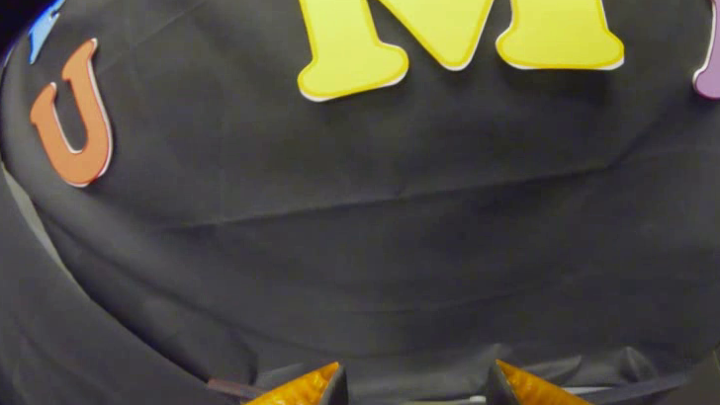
As far as I can tell, point 173,211 is 50.0 centimeters from the camera.
Of the pair point 436,364 and point 183,120, the one farther out is point 436,364.
Taking depth into account, point 206,83 and point 330,89 are 17.6 centimeters apart.
